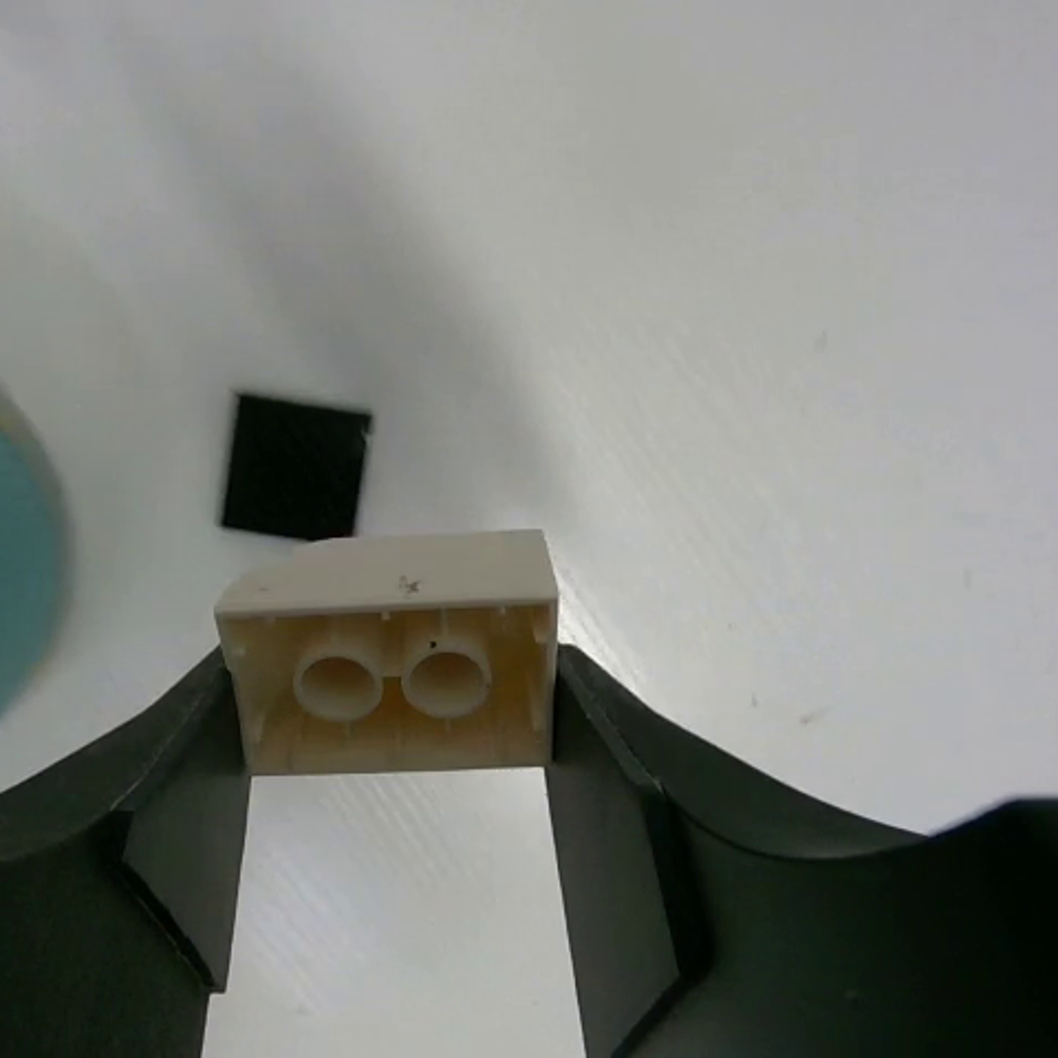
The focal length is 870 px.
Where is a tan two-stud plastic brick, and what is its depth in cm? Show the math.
Position in the image: (382, 651)
Edges: (227, 661), (553, 647)
Size in the image = √((553 − 227)² + (661 − 647)²) = 326 px
True size ≈ 4.5 cm
Distance from the camera = focal length × true size / size in the image = 870 × 4.5 / 326 = 12.0 cm
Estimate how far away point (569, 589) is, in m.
0.308
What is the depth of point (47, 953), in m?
0.062
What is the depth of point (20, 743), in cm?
31.5
